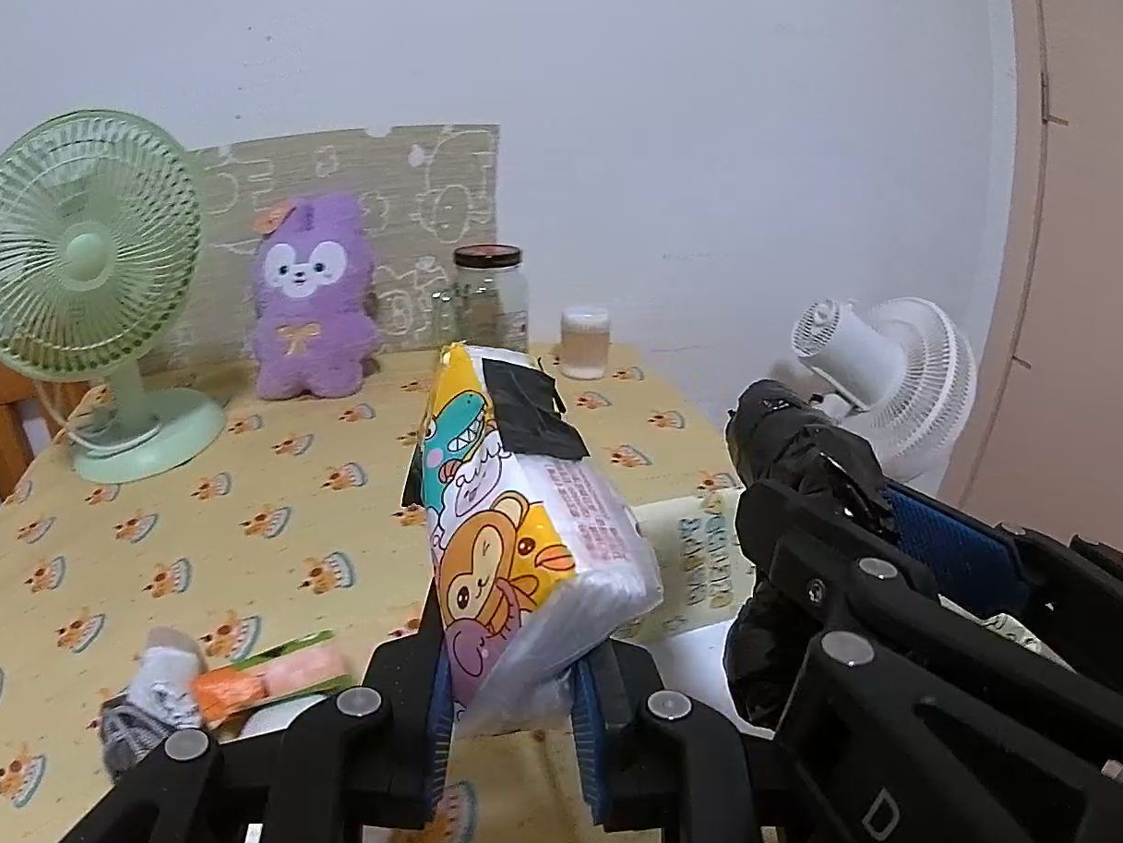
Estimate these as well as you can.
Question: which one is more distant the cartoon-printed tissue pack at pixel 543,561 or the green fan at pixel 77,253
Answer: the green fan

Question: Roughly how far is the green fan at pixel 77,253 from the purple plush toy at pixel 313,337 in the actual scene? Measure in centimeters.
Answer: 26.8 cm

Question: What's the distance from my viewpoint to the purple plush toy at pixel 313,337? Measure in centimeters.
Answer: 54.5 cm

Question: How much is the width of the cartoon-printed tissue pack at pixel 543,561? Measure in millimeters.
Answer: 35 mm

